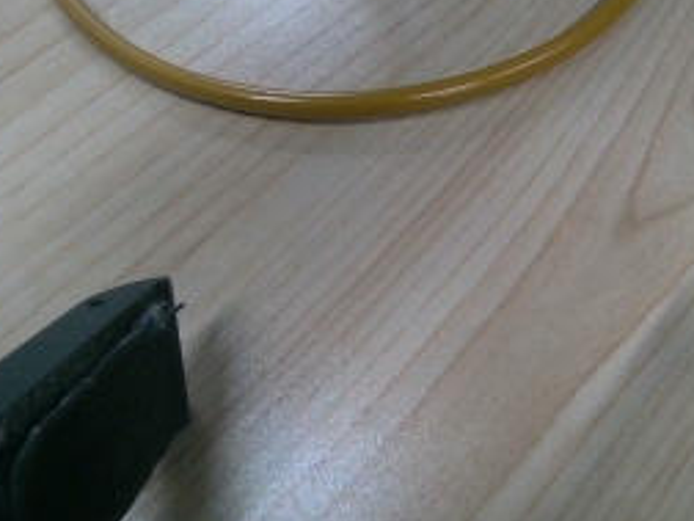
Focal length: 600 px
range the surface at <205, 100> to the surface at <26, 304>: 5.2 cm
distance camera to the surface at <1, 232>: 11.9 cm
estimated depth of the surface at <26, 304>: 11.2 cm
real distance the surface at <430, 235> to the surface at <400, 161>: 1.8 cm
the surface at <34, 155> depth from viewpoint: 12.7 cm
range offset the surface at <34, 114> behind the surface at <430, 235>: 2.3 cm
